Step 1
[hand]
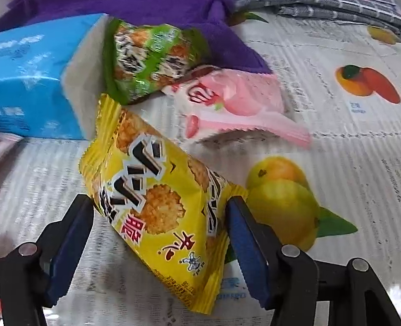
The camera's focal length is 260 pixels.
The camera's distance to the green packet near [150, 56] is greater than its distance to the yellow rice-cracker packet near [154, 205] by 2.7 in.
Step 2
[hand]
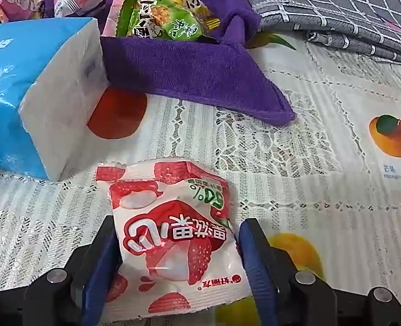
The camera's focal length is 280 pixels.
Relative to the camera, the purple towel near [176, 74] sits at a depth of 6.7 in.
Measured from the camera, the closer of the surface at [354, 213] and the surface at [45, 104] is the surface at [45, 104].
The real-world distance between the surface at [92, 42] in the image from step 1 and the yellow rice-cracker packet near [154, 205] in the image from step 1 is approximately 4.9 in.
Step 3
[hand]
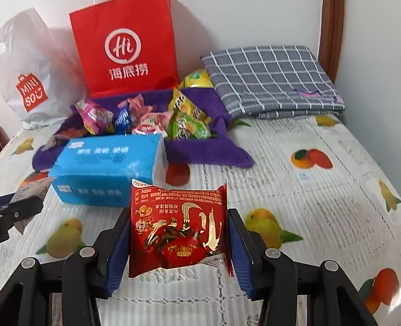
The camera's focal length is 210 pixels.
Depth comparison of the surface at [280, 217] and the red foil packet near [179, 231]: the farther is the surface at [280, 217].
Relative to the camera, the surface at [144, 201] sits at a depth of 4.0 in.
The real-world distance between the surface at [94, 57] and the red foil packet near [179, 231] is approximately 18.2 in.
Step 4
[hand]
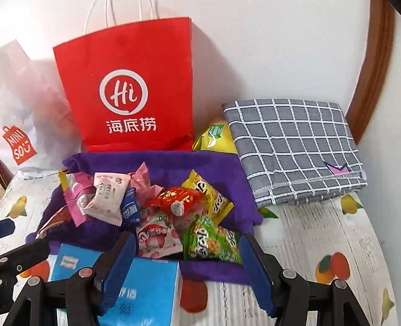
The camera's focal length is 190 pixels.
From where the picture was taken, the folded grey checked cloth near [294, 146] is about 14.0 in away.
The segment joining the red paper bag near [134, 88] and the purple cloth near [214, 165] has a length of 7.5 in.
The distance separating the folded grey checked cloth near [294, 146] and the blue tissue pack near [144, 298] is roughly 14.3 in.
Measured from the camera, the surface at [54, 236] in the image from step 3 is 8.3 in away.
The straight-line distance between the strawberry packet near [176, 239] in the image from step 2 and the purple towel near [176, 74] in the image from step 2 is 4.4 in.
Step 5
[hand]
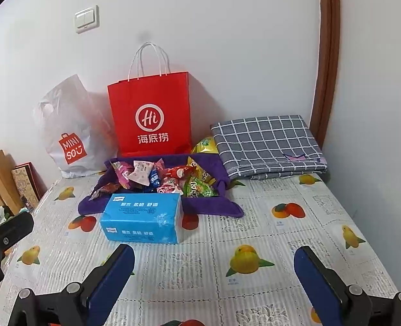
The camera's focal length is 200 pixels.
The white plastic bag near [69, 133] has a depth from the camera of 19.8 in.
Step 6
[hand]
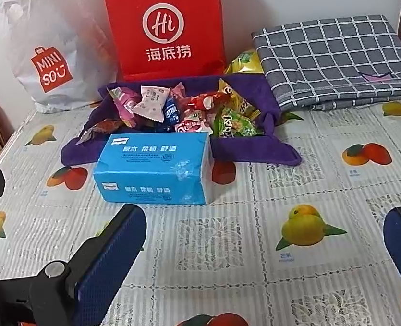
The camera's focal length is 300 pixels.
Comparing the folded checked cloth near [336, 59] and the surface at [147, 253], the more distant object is the folded checked cloth near [336, 59].
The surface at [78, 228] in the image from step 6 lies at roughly 15.3 in from the camera.
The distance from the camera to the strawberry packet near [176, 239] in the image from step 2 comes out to 3.8 in.
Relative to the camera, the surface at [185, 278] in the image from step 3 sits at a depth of 7.2 in.
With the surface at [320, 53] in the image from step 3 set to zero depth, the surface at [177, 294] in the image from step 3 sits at -13.5 in.
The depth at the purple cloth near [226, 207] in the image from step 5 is 15.8 in.
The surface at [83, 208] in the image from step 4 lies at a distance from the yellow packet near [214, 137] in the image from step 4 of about 10.2 in.
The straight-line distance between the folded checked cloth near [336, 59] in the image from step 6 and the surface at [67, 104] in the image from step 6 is 24.0 in.
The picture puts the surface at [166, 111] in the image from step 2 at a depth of 6.7 in.
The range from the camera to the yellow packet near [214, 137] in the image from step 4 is 14.3 in.
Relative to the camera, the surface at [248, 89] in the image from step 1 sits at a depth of 5.3 in.
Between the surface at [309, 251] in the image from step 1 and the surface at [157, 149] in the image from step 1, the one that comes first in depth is the surface at [157, 149] in the image from step 1.
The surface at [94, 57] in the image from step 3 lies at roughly 15.2 in from the camera.
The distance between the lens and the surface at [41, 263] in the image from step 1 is 2.5 in.
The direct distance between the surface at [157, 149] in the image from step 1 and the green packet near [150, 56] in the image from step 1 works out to 3.8 in.
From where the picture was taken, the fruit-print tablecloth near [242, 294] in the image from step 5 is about 9.8 in away.
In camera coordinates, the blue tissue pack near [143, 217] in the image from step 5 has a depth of 13.3 in.
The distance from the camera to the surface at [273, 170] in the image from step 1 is 5.9 in.
